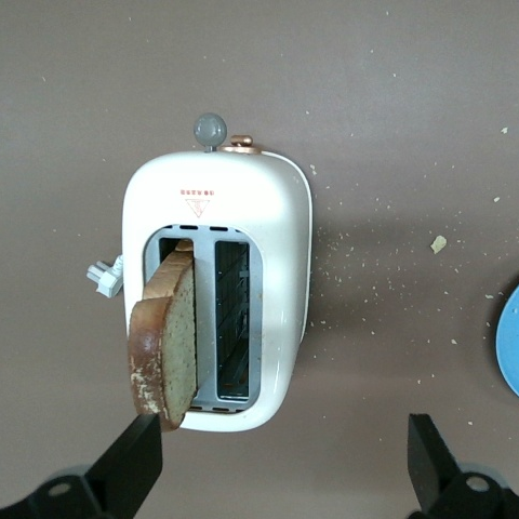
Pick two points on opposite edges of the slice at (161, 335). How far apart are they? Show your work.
True size ~ 10.5 cm
Edge pixels: (159, 268), (164, 430)
Apparent size = sqrt((164 - 159)**2 + (430 - 268)**2) = 162 px
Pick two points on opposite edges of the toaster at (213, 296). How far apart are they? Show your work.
True size ~ 24.0 cm
Edge pixels: (208, 430), (221, 119)
Apparent size = sqrt((221 - 208)**2 + (430 - 119)**2) = 311 px
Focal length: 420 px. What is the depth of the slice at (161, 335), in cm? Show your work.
Depth = focal length * true size / apparent size = 420 * 10.5 / 162 = 27.2 cm
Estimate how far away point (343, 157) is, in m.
0.436
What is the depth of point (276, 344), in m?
0.317
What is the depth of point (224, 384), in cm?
34.6
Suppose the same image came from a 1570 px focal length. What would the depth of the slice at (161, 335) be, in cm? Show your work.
Depth = focal length * true size / apparent size = 1570 * 10.5 / 162 = 101.8 cm
